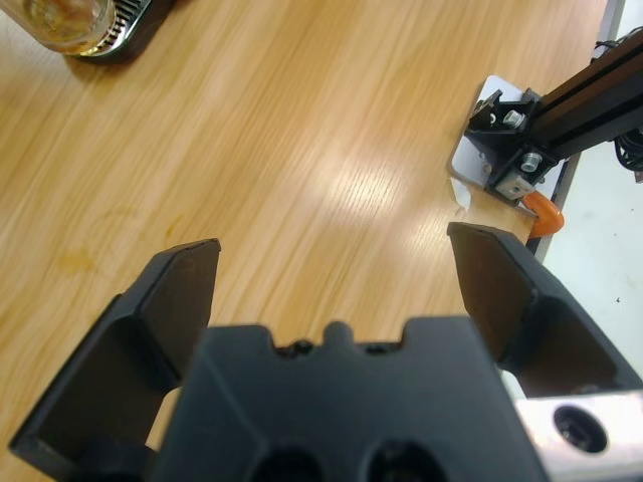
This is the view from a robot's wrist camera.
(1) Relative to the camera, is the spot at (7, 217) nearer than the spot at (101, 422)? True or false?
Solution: false
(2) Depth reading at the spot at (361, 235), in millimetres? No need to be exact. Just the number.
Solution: 269
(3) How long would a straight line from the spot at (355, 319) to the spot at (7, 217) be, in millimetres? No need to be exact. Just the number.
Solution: 290
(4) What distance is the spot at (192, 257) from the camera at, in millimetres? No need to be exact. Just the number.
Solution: 100
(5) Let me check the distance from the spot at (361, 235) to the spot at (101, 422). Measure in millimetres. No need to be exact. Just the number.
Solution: 227
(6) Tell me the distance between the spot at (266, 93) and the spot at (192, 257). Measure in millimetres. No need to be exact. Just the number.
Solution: 218
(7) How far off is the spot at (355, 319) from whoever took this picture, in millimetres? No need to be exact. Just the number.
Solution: 264
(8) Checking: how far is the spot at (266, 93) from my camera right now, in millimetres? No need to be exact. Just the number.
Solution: 262
